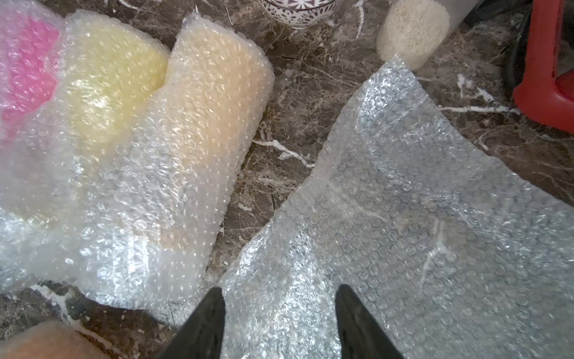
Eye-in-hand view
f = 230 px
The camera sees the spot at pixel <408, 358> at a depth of 214 mm.
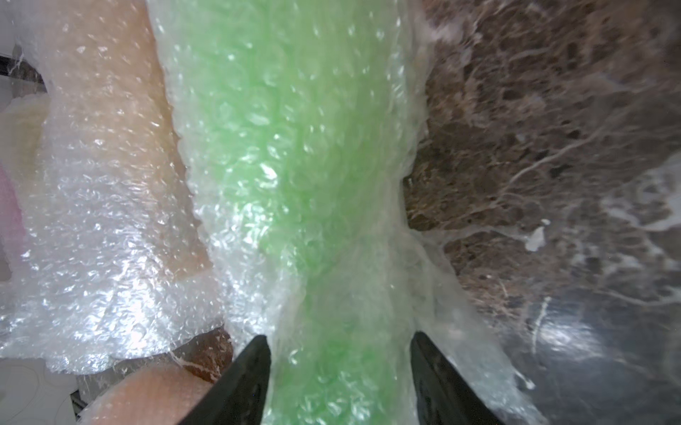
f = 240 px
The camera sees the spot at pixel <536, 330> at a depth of 112 mm.
